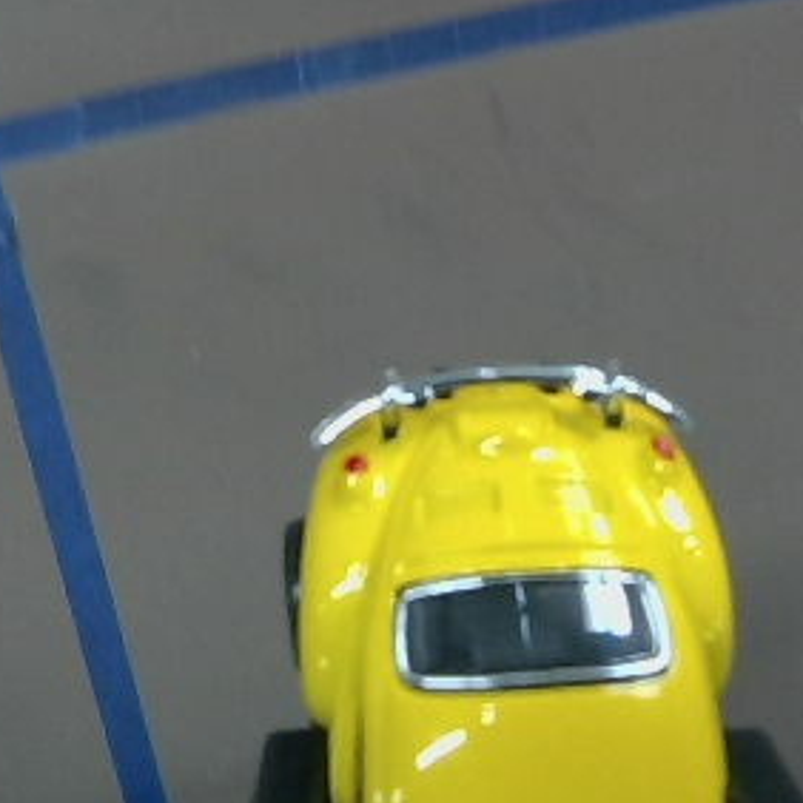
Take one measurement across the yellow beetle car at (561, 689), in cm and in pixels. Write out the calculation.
Actual size ≈ 4.4 cm
Opposite edges: (303, 689), (718, 689)
Size in the image = 718 - 303 = 415 px
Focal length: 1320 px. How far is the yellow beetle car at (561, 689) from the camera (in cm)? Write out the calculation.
Distance = focal length · actual size / size in the image = 1320 · 4.4 / 415 = 14.0 cm
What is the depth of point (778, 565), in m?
0.34
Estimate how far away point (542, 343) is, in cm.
31.9
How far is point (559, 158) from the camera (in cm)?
31.3
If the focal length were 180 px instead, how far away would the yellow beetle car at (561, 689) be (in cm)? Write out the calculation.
Distance = focal length · actual size / size in the image = 180 · 4.4 / 415 = 1.9 cm
